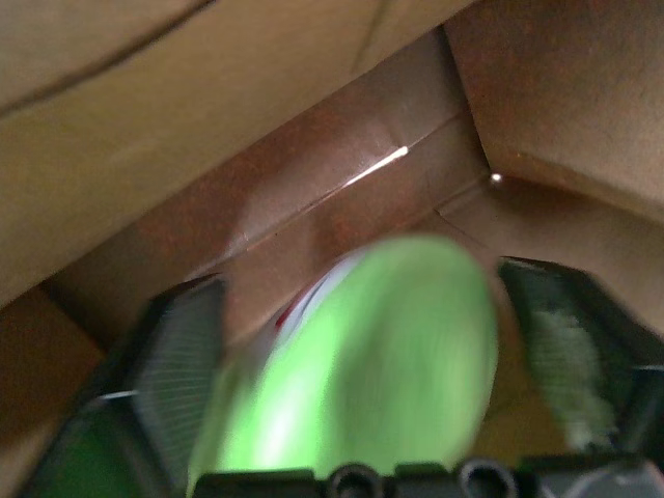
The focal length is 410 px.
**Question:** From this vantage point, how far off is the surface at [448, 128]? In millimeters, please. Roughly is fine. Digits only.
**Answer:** 216

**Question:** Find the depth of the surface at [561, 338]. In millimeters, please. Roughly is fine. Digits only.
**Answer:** 79

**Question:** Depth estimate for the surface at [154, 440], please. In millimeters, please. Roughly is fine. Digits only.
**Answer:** 66

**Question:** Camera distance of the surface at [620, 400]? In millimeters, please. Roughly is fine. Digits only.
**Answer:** 65

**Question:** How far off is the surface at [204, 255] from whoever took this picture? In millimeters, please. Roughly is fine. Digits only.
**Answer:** 207

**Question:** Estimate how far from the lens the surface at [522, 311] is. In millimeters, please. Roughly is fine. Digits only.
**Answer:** 93

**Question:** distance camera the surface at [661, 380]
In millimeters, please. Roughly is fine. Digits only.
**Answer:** 62

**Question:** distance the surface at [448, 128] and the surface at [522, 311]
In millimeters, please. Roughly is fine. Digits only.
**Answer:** 148

